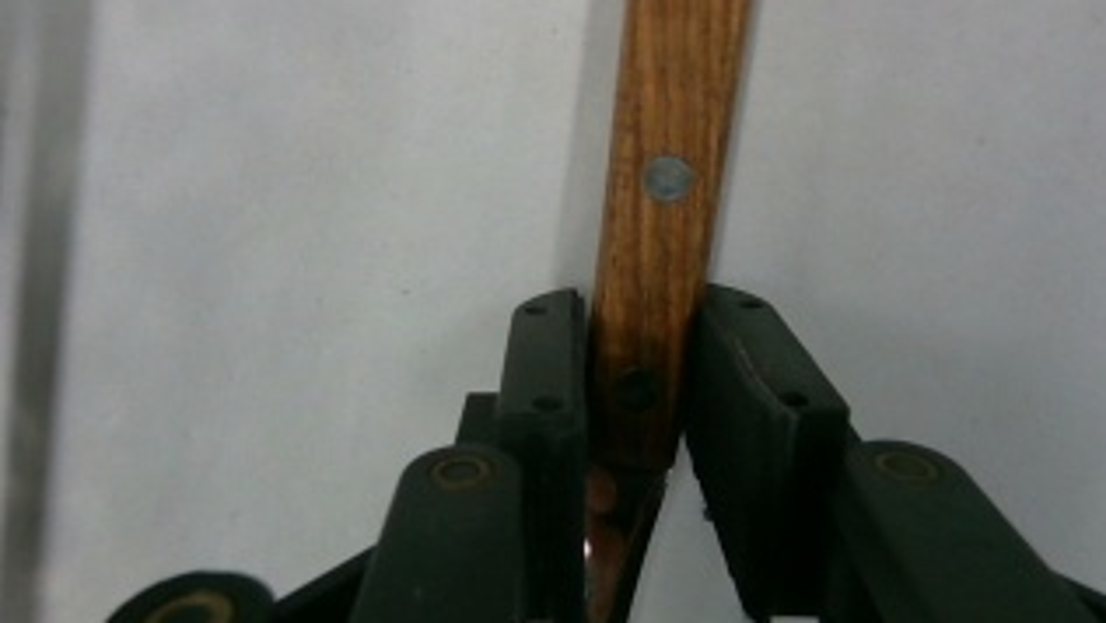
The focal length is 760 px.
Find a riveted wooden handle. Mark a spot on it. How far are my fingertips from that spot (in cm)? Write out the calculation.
Where the fingertips would meet: at (642, 340), depth ≈ 11.2 cm
Riveted wooden handle: at (673, 141), depth ≈ 8.1 cm
Ahead = object depth - fingertip depth = 8.1 - 11.2 = -3.1 cm
Right of the fingertips ≈ 0.1 cm
Down from the fingertips ≈ -2.3 cm
Straight-line distance = sqrt(ahead^2 + right^2 + down^2) = sqrt((-3.1)^2 + 0.1^2 + (-2.3)^2) = 3.9 cm
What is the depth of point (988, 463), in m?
0.11
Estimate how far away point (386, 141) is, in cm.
10.5
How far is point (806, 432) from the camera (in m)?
0.07
